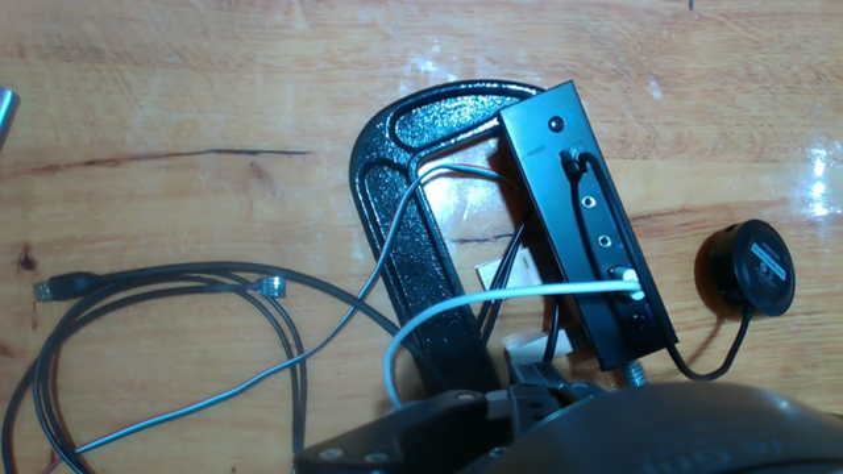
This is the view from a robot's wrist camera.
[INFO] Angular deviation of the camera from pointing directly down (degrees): 2°
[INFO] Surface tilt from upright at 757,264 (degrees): 65°
